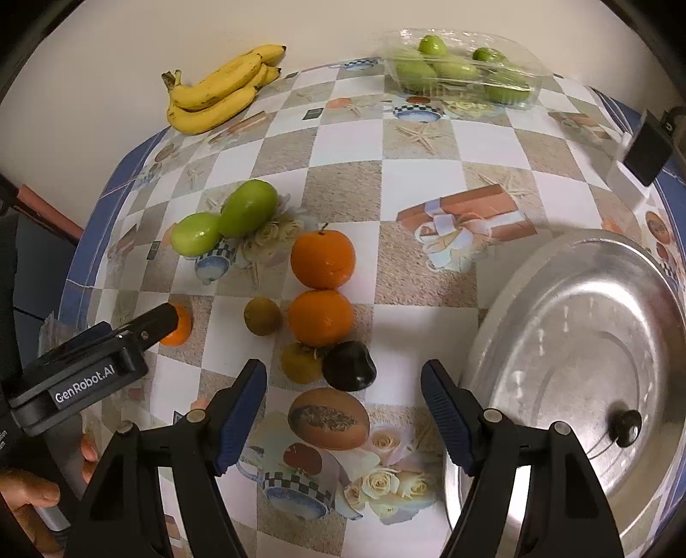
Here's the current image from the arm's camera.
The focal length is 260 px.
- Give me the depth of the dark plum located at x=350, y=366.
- Approx. 135 millimeters
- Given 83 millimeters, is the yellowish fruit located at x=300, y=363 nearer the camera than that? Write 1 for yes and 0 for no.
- 0
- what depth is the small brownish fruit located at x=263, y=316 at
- Approx. 159 millimeters
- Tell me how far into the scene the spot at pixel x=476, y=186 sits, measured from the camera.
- Approx. 167 millimeters
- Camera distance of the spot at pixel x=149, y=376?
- Approx. 196 millimeters
